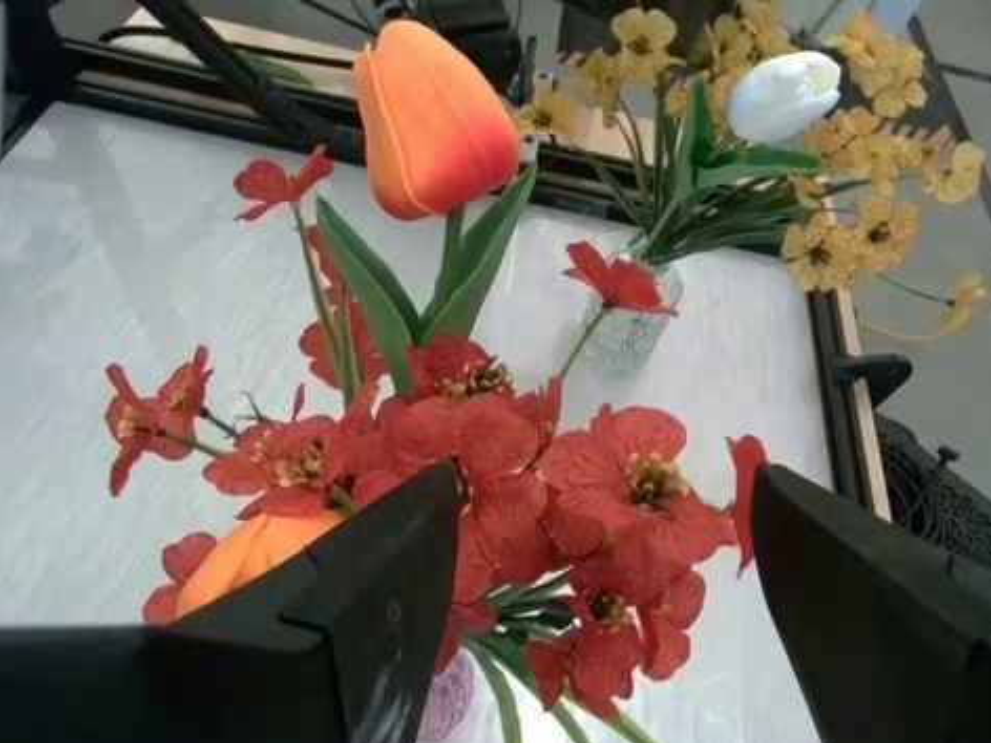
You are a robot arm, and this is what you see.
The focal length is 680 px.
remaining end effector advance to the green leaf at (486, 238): 9 cm.
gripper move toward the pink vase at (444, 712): Left: 7 cm; down: 25 cm; forward: 19 cm.
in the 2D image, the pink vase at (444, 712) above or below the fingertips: Below.
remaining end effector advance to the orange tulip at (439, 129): 6 cm.
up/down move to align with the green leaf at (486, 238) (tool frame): Up: 3 cm.
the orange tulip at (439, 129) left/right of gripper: Left.
